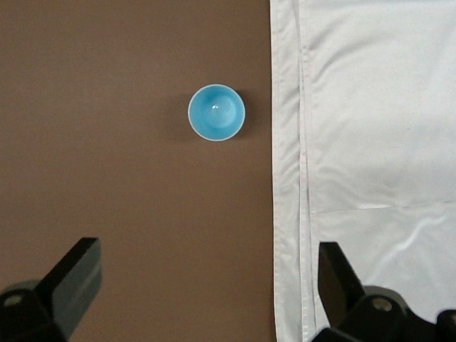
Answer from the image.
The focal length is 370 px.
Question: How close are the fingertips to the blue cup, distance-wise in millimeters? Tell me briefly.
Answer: Looks like 421 millimetres.

